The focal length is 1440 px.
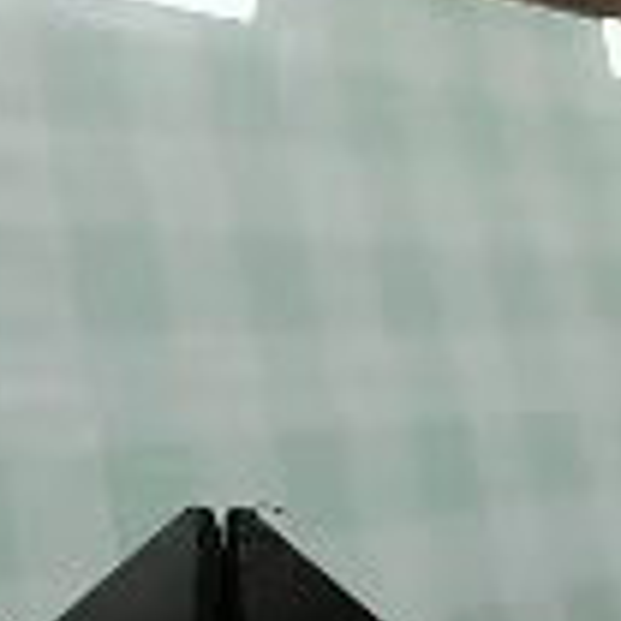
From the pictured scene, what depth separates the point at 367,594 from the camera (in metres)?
0.543

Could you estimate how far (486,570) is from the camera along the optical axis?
23.49 inches

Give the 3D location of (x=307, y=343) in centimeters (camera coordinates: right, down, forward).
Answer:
(-0.1, 1.3, 55.9)

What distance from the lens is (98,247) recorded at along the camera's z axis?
0.498 m

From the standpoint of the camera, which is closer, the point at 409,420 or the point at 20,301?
the point at 20,301

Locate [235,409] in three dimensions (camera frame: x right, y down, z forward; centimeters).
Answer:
(-2.7, 3.6, 52.2)

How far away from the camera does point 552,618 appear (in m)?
0.619

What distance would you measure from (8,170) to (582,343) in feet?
1.054

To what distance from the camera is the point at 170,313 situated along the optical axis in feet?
1.681

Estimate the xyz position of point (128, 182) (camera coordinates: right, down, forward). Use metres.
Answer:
(-0.066, -0.046, 0.516)

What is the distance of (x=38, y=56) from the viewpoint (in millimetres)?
502

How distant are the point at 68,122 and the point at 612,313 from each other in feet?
1.070

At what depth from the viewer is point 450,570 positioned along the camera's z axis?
1.907 feet

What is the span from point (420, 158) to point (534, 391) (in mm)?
117

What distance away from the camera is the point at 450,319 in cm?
62.6

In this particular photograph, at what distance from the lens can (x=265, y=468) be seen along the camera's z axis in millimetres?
525

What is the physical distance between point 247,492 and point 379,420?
0.082 m

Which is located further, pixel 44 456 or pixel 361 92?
pixel 361 92

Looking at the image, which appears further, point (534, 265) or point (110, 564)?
point (534, 265)

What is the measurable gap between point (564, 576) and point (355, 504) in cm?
13.0

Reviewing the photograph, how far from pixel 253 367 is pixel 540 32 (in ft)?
0.995
